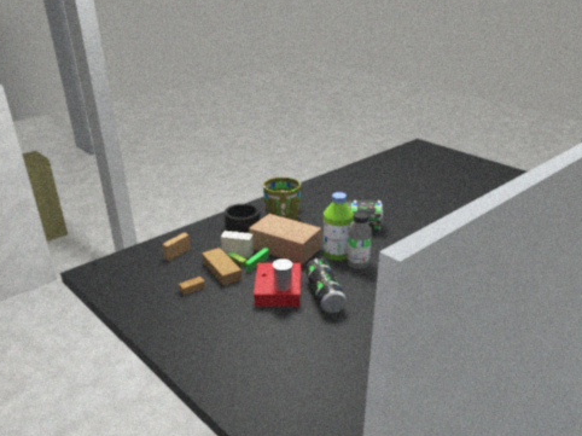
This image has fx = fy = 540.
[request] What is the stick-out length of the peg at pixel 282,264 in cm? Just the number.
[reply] 5
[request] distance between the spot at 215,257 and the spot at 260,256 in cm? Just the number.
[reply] 10
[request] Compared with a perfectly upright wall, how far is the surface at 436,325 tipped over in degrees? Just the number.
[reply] 0
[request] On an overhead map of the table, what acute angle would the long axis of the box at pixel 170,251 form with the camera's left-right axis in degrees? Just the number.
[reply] 53
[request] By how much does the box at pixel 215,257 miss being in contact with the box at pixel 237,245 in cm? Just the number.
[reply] 1
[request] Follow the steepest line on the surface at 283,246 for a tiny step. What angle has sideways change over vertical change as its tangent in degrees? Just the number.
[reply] 0
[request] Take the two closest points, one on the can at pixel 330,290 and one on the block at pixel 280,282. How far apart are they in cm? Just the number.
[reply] 1
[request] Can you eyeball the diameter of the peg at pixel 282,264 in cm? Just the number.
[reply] 4
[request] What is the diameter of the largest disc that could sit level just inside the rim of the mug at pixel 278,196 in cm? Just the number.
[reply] 9
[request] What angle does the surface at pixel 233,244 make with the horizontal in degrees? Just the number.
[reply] 89
